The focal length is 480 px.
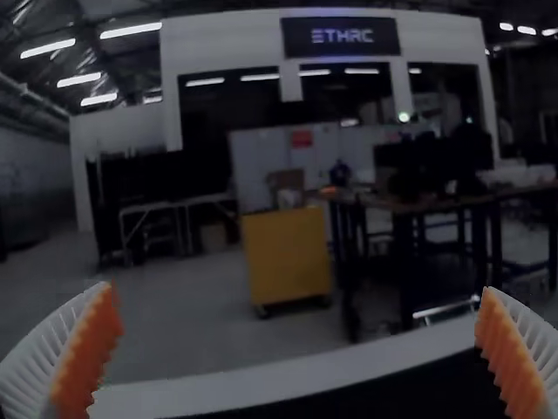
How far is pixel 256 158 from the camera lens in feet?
16.35

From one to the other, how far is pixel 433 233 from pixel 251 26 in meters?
3.63

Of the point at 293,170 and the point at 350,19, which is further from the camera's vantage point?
the point at 350,19

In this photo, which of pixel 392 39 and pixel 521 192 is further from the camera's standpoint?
pixel 392 39

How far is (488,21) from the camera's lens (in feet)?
21.55

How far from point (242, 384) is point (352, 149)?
430.4 centimetres

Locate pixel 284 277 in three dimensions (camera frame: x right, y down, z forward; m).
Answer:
(-0.141, 0.515, 4.213)

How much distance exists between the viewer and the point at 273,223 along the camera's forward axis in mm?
4171

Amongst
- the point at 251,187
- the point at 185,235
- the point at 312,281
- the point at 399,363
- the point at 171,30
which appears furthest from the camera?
the point at 185,235

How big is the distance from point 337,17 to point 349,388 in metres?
6.03

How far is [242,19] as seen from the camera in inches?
235.35

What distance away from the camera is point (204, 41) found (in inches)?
233.10

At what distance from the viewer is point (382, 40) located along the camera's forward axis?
6227 millimetres

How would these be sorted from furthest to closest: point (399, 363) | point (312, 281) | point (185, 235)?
1. point (185, 235)
2. point (312, 281)
3. point (399, 363)

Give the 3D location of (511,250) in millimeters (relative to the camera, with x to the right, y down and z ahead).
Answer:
(2608, 394, 5444)

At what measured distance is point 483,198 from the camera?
3.42 m

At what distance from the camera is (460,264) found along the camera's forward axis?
5073mm

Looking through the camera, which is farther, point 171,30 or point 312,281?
point 171,30

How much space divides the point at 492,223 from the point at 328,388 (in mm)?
3320

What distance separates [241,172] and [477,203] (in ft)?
8.23

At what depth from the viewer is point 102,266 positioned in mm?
6768

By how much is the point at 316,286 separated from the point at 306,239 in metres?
0.43

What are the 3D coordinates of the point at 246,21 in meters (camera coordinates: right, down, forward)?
(-0.734, -2.652, 5.983)
